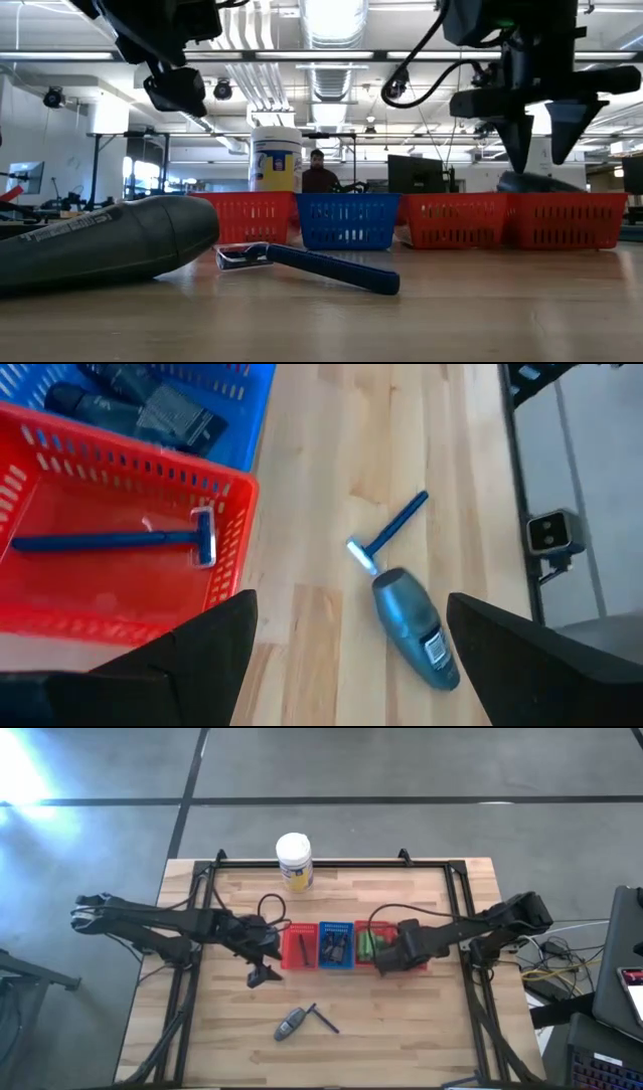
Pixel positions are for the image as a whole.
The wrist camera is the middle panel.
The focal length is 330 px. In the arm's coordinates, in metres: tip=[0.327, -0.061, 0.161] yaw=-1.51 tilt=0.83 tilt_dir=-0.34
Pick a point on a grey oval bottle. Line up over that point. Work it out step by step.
Grey oval bottle: at (414, 628)
Spot straight below the gripper: (258, 649)
Offset right in the image ≈ 0.114 m
Offset up in the image ≈ 0.017 m
Image right, in the arm's axes = (cos(yaw), sin(yaw)) = (cos(-1.51), sin(-1.51)) = (0.061, -0.998)
Image up, in the arm's axes = (-sin(yaw), cos(yaw)) = (0.998, 0.061)
Move = offset right × image right + offset up × image up = 0.114 × (0.061, -0.998) + 0.017 × (0.998, 0.061) = (0.024, -0.113) m
Goal = tip + move = (0.327, -0.061) + (0.024, -0.113) = (0.351, -0.174) m
Distance to move = √(0.024² + (-0.113)²) = 0.116 m
Lined up before moving (within 0.02 m)? 0.116 ≥ 0.02, so no
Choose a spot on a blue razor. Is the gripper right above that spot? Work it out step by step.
Blue razor: at (120, 542)
Spot straight below the gripper: (258, 649)
Offset right in the image ≈ -0.099 m
Offset up in the image ≈ 0.061 m
Image right, in the arm's axes = (cos(yaw), sin(yaw)) = (cos(-1.51), sin(-1.51)) = (0.061, -0.998)
Image up, in the arm's axes = (-sin(yaw), cos(yaw)) = (0.998, 0.061)
Move = offset right × image right + offset up × image up = -0.099 × (0.061, -0.998) + 0.061 × (0.998, 0.061) = (0.055, 0.103) m
Goal = tip + move = (0.327, -0.061) + (0.055, 0.103) = (0.382, 0.042) m
Distance to move = √(0.055² + 0.103²) = 0.117 m
Lined up (within 0.02 m)? 0.117 ≥ 0.02, so no
